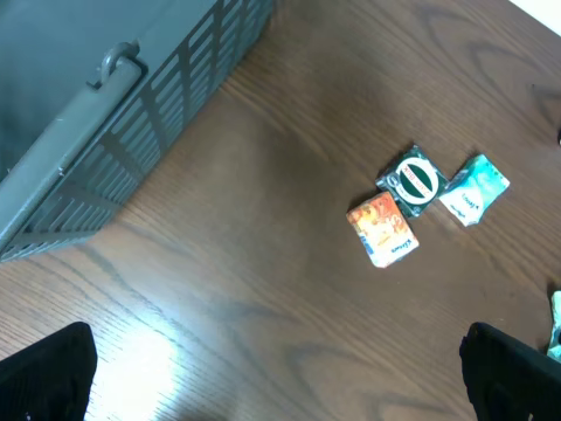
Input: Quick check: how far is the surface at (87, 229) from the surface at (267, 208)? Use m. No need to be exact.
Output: approximately 0.19 metres
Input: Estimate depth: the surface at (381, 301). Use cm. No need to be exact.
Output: approximately 45 centimetres
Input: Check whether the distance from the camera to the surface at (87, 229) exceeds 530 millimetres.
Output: nope
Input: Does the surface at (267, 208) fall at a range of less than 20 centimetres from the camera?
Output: nope
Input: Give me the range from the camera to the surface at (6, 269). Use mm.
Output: approximately 389 millimetres
